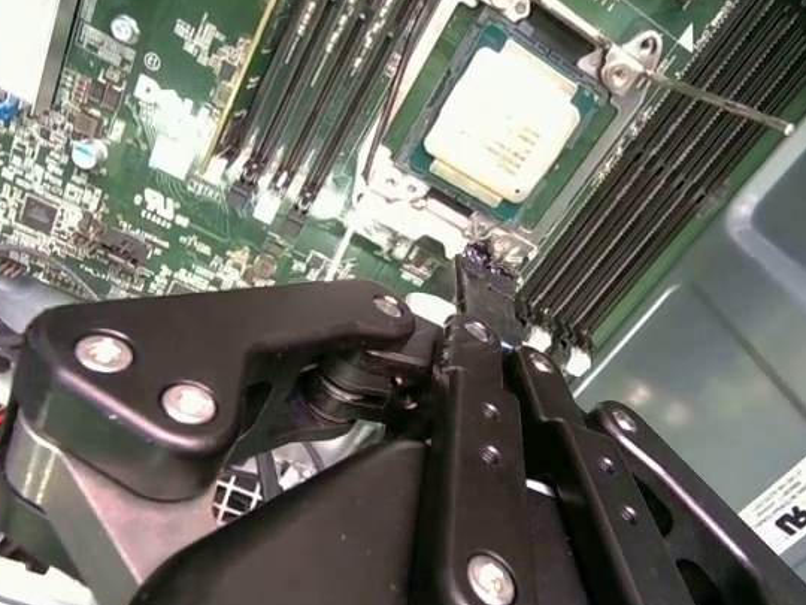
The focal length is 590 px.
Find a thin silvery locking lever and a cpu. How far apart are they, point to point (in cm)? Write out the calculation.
Thin silvery locking lever: pixel (715, 99), depth ~ 15.9 cm
Cpu: pixel (515, 120), depth ~ 19.8 cm
Offset in the image plane ~ 4.9 cm
Depth offset = 19.8 - 15.9 = 3.9 cm
Total distance = sqrt(offset in the image plane**2 + depth offset**2) = sqrt(4.9**2 + 3.9**2) = 6.3 cm
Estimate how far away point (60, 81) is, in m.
0.195
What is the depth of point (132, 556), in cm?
6.1
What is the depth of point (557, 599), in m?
0.074
